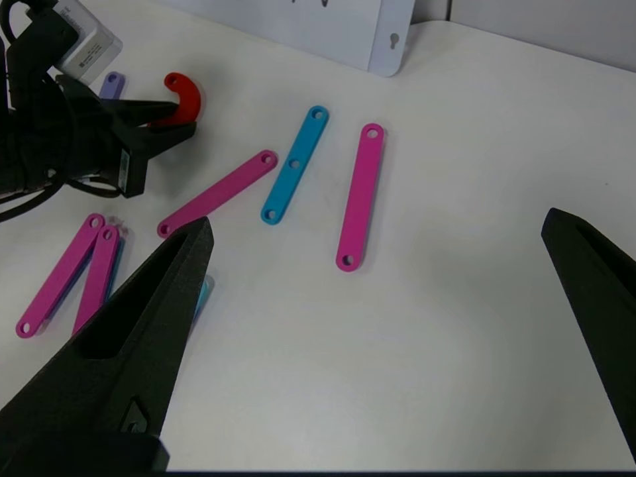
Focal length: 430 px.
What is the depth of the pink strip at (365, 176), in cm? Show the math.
Actual size ≈ 13.3 cm
Edges: (347, 271), (376, 124)
Apparent size = √((376 - 347)² + (271 - 124)²) = 150 px
Distance from the camera = focal length × actual size / apparent size = 430 × 13.3 / 150 = 38.1 cm
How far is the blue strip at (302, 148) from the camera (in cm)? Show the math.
Actual size ≈ 12.0 cm
Edges: (267, 223), (322, 106)
Apparent size = √((322 - 267)² + (223 - 106)²) = 129 px
Distance from the camera = focal length × actual size / apparent size = 430 × 12.0 / 129 = 40.0 cm
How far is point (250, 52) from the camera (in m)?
0.432
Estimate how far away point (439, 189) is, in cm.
37.1
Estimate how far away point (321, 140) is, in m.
0.398
